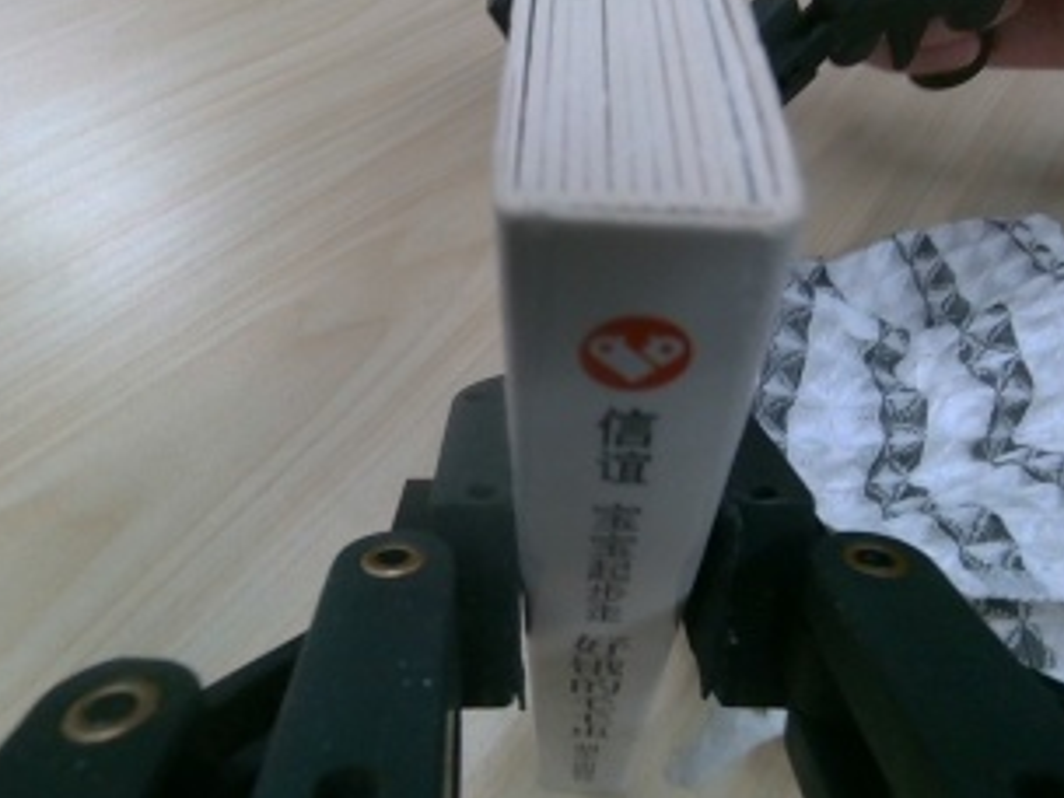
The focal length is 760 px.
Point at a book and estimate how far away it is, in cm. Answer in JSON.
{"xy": [645, 169], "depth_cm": 4.7}
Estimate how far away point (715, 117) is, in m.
0.050
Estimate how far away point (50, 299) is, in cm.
20.2
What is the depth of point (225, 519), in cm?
16.5
